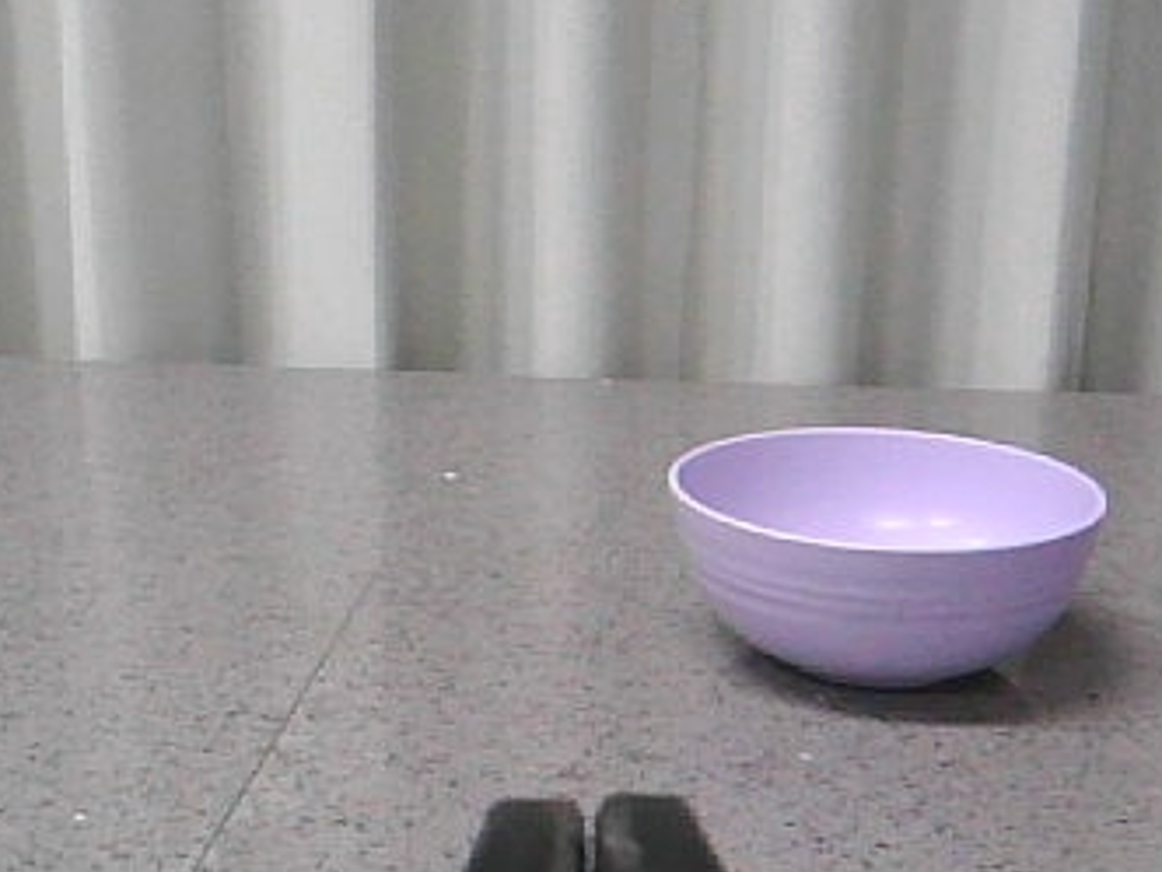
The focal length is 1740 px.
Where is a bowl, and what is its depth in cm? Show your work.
Pixel: (869, 555)
Endpoints: (691, 556), (1090, 556)
Apparent size = 1090 - 691 = 399 px
Physical size ≈ 11.6 cm
Distance from the camera = focal length × physical size / apparent size = 1740 × 11.6 / 399 = 50.6 cm
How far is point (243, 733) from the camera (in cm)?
50.1
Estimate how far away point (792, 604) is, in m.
0.503
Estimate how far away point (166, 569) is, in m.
0.637
